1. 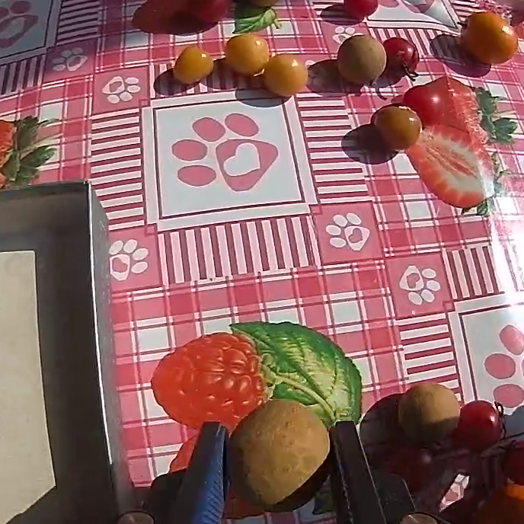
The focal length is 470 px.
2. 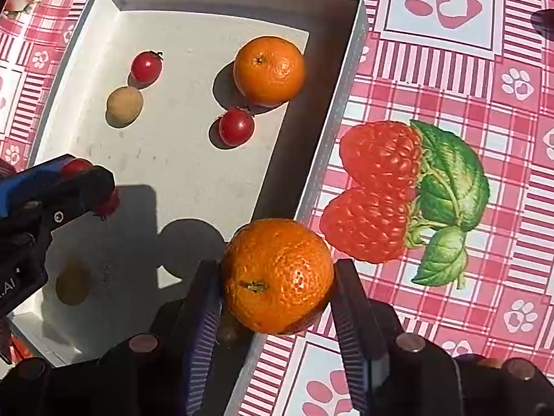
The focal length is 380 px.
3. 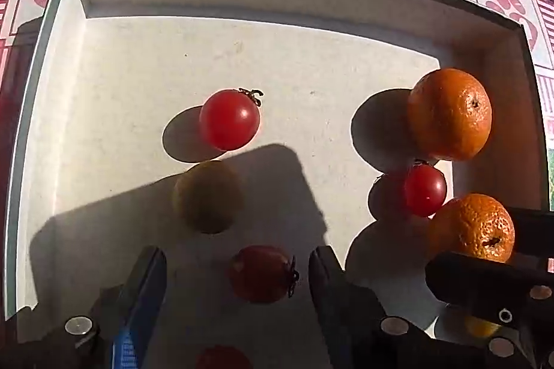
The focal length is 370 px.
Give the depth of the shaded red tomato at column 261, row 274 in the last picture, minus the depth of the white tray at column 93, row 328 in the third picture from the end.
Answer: -1.3 inches
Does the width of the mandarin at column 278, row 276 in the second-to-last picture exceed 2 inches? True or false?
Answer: False
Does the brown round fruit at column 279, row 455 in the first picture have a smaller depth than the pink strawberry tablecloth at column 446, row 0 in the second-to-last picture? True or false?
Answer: True
